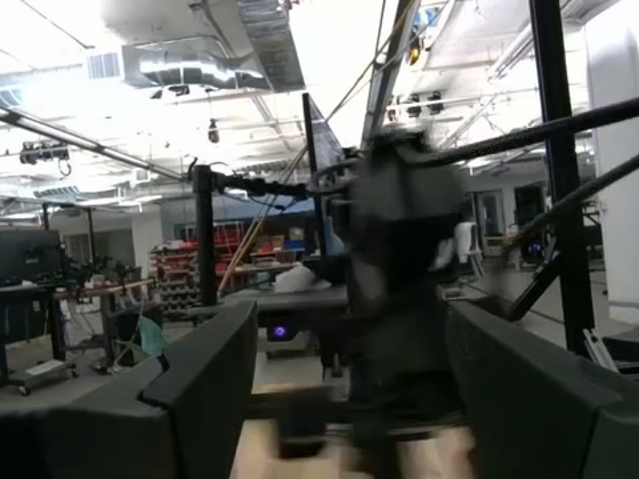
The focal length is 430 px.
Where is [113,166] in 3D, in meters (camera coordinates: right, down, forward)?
(-2.338, -0.823, 4.850)

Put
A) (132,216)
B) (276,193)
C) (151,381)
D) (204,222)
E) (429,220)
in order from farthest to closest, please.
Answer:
1. (132,216)
2. (276,193)
3. (204,222)
4. (429,220)
5. (151,381)

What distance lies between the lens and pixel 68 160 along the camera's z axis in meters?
4.730

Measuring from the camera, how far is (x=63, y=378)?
3328 millimetres

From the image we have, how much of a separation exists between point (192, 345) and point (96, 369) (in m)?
4.005

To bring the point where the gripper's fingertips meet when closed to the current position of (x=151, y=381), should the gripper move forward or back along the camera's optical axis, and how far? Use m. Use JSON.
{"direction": "back", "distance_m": 0.045}

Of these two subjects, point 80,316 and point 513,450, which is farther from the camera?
point 80,316

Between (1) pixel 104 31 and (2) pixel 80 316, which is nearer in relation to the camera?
(1) pixel 104 31

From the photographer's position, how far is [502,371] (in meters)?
0.079

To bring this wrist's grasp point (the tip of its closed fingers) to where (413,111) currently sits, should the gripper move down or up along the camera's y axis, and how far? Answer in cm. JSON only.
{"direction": "up", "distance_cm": 143.4}

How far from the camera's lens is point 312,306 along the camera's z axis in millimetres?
983

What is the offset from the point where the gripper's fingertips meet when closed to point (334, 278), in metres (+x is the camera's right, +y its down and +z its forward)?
(0.031, 0.083, 1.024)

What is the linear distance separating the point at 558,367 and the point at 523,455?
0.018m

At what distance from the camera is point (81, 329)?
11.985 feet

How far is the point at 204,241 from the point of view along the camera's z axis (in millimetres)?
1041

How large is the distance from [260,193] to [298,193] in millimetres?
122

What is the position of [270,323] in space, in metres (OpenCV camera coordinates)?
(-0.117, 0.204, 1.035)

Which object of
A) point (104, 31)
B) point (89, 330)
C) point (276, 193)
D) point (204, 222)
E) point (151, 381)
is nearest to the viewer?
point (151, 381)

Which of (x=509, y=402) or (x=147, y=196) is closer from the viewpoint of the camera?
(x=509, y=402)

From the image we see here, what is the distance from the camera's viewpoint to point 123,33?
3183 millimetres

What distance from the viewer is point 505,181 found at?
447.4 cm

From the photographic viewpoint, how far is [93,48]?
10.896ft

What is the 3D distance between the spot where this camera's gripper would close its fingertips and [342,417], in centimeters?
15.6

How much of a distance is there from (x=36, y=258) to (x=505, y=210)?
14.331 feet

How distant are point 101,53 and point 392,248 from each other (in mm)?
3856

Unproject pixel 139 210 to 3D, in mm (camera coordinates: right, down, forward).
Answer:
(-2070, -327, 4905)

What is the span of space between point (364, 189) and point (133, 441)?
20.2cm
